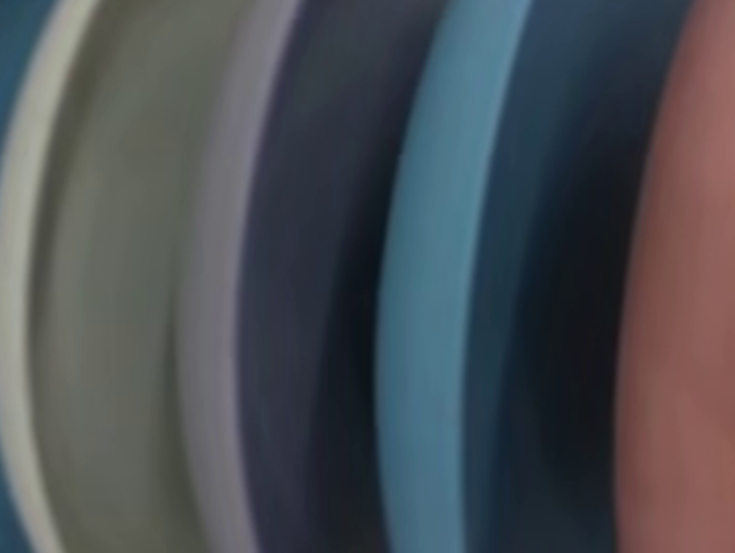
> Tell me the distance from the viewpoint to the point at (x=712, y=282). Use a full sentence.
The range from the camera to the point at (x=712, y=282) is 15.1 cm.
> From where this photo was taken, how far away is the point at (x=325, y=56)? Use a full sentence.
Along the camera's viewing axis, the point at (x=325, y=56) is 20.2 cm out.
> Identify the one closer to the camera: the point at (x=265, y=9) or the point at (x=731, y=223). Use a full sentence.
Out of the point at (x=265, y=9) and the point at (x=731, y=223), closest to the camera is the point at (x=731, y=223).
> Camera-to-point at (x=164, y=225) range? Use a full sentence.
The point at (x=164, y=225) has a depth from the camera of 23.2 cm.
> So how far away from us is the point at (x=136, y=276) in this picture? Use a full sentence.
Measured from the camera, the point at (x=136, y=276) is 22.7 cm away.
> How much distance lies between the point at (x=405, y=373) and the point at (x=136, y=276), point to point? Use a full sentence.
The point at (x=405, y=373) and the point at (x=136, y=276) are 6.8 cm apart.
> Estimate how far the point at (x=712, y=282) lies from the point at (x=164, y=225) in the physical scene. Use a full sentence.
The vector from the point at (x=164, y=225) to the point at (x=712, y=282) has a length of 11.2 cm.
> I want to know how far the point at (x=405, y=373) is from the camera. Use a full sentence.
The distance between the lens and the point at (x=405, y=373) is 17.7 cm.
